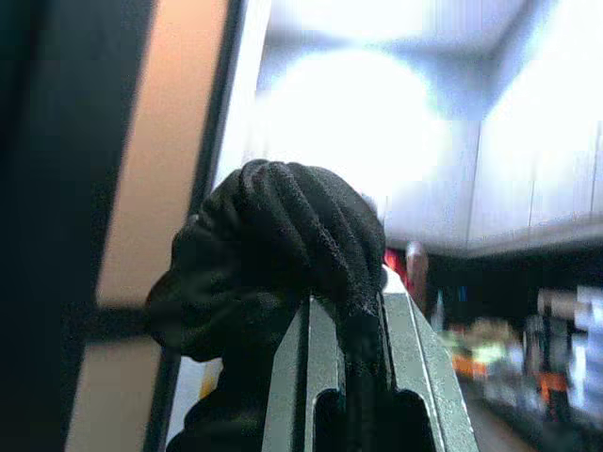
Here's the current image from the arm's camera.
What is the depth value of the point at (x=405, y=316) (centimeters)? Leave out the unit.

8.3

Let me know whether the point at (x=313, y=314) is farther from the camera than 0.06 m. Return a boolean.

True

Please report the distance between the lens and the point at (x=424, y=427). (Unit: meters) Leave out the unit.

0.063

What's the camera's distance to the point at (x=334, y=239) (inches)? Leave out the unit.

3.8

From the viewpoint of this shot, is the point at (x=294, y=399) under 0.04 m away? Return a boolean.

False

